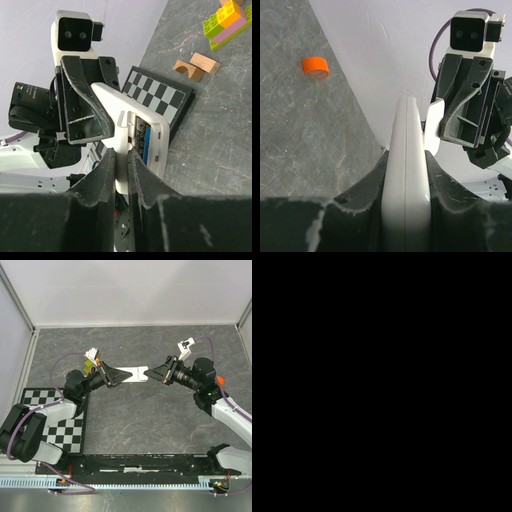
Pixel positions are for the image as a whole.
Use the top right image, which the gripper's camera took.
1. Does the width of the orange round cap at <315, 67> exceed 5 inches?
No
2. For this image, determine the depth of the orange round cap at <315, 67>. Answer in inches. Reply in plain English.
It's about 19.8 inches away.
